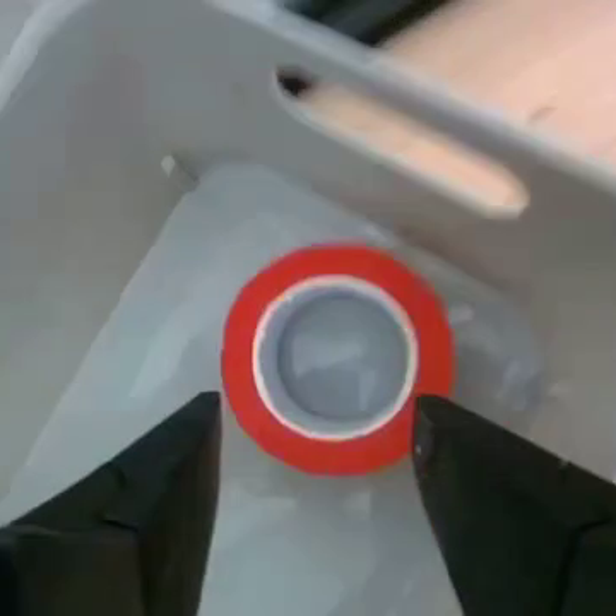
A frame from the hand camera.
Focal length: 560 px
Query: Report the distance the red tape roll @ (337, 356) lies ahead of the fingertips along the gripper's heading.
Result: 1.4 in.
